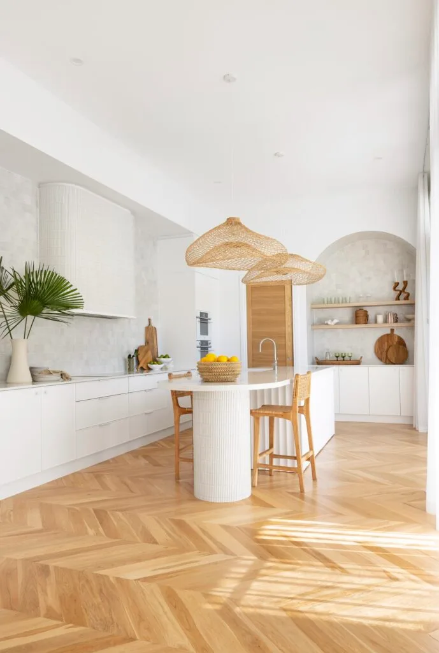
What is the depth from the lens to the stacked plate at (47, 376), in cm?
457.4
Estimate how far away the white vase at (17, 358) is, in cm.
429.3
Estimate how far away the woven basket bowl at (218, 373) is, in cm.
361.5
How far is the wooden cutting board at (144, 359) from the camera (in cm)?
656.2
